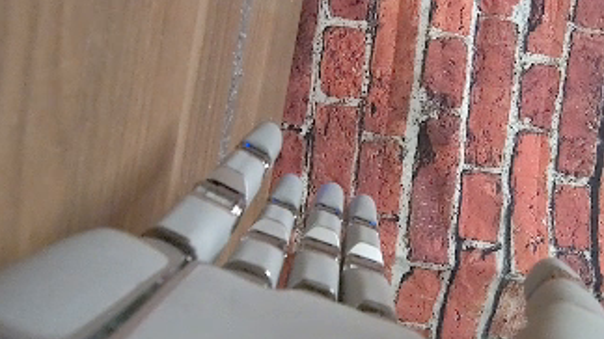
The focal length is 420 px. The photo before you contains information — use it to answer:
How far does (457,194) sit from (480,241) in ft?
0.207

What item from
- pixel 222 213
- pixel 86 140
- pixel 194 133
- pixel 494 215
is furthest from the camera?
pixel 494 215

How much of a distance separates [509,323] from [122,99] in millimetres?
551

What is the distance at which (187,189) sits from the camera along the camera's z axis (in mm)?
240

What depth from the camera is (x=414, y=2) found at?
53.1 cm

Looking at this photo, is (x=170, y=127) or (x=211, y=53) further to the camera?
(x=211, y=53)

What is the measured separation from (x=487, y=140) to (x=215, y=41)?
0.406 m

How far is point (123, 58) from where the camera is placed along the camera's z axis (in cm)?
15.5

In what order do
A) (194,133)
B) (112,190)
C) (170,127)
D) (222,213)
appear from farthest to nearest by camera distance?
(194,133) → (170,127) → (112,190) → (222,213)

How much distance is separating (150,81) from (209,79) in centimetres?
7.1

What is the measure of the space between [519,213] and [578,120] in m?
0.150

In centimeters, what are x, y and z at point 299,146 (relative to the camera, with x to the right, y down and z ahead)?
(0.1, -2.7, 54.6)

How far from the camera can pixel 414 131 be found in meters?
0.527

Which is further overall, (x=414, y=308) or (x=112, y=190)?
(x=414, y=308)

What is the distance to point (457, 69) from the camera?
20.70 inches

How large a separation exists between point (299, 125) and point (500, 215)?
0.284m

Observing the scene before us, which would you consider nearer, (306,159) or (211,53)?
(211,53)

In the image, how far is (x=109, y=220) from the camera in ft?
0.538

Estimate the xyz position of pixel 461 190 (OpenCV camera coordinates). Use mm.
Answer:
(209, 26, 517)

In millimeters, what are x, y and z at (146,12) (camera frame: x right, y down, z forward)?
(-54, -52, 164)

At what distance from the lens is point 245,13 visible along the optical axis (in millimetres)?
291

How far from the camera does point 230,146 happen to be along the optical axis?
0.314m

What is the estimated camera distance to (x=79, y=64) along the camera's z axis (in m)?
0.132
